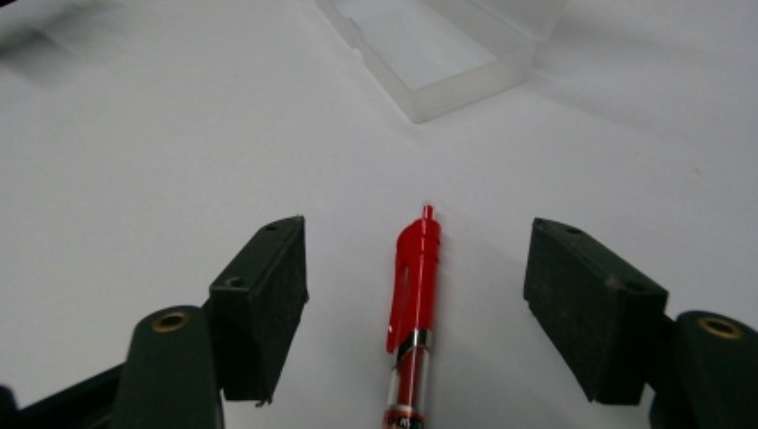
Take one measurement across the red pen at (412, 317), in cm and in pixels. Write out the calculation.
Real size: about 1.4 cm
Edges: (390, 315), (431, 319)
Size in the image = sqrt((431 - 390)^2 + (319 - 315)^2) = 41 px
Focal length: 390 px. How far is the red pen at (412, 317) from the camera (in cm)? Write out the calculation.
Distance from the camera = focal length * real size / size in the image = 390 * 1.4 / 41 = 13.3 cm
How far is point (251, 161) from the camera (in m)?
0.199
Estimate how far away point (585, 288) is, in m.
0.076
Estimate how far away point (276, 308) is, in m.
0.076
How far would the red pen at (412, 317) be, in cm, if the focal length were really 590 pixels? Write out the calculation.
Distance from the camera = focal length * real size / size in the image = 590 * 1.4 / 41 = 20.1 cm
